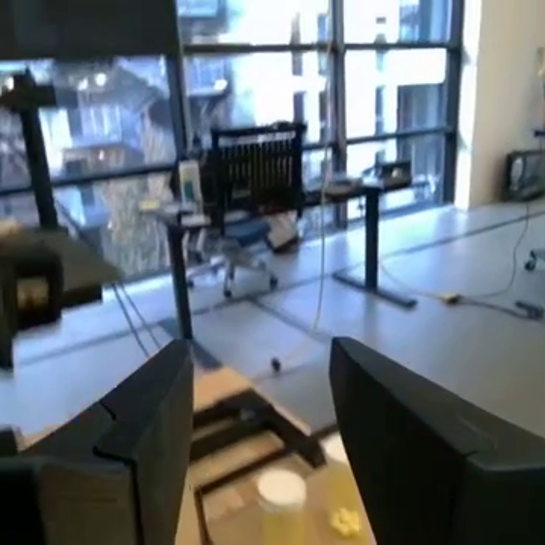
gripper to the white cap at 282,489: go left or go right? right
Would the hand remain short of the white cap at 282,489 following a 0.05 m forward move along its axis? yes
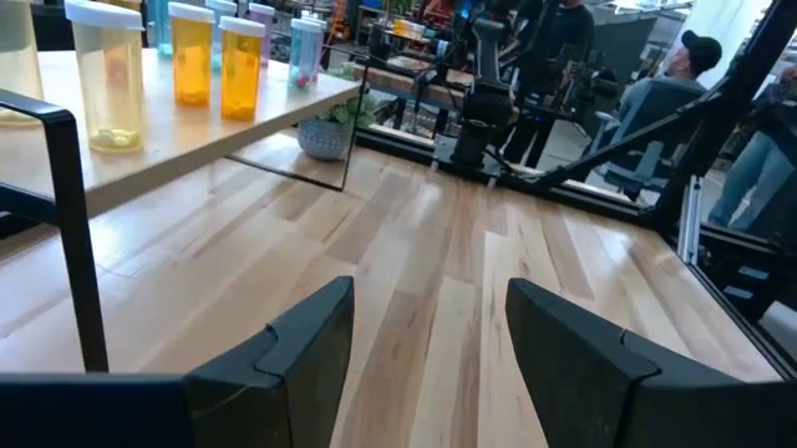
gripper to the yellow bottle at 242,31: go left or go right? left
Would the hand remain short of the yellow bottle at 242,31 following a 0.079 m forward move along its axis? yes
